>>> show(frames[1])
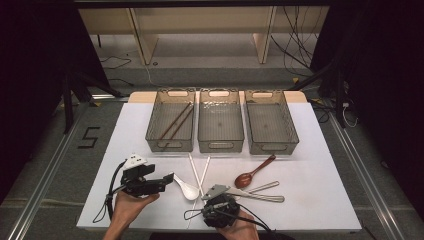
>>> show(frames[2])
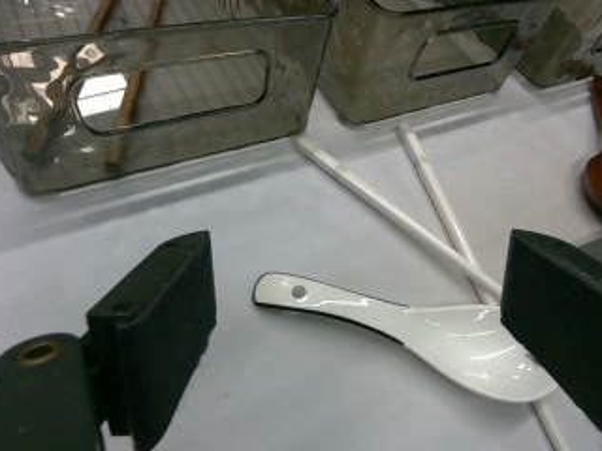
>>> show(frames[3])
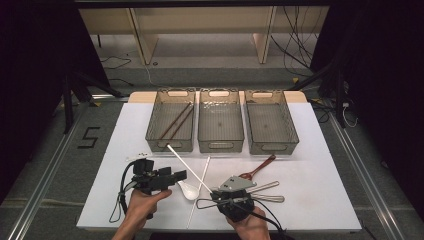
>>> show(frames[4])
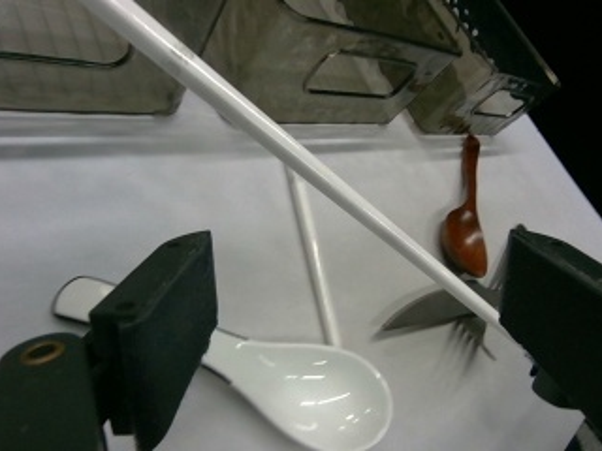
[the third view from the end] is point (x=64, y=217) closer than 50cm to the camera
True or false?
true
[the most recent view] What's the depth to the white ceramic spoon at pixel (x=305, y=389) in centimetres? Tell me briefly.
It's roughly 16.7cm from the lens.
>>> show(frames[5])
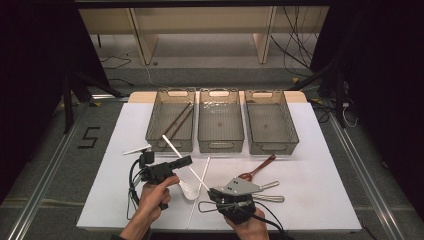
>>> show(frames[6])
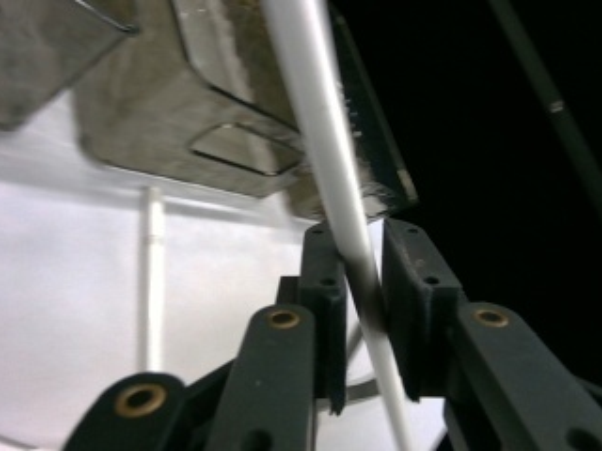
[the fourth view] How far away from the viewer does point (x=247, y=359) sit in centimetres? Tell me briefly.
16.1cm from the camera.
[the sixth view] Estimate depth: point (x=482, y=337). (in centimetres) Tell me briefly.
Close to 6.3cm.
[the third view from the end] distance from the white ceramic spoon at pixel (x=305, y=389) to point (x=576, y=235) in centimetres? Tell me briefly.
Somewhere around 38.7cm.
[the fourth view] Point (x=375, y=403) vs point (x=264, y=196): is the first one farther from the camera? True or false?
false
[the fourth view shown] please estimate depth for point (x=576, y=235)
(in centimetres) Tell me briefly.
Approximately 41.5cm.
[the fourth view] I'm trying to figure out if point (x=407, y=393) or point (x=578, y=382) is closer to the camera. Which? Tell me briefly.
Point (x=578, y=382) sits closer.
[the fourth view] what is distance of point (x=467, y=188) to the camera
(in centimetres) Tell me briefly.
Roughly 32.3cm.
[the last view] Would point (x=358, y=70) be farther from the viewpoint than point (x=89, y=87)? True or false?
true
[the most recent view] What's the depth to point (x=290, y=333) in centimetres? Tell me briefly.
It's 6.7cm away.
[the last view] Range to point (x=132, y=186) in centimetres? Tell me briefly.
Depth: 22.0cm.
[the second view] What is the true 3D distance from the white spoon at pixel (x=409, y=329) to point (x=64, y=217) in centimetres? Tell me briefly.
Around 16.2cm.
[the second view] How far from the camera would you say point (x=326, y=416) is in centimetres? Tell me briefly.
It's 16.0cm away.
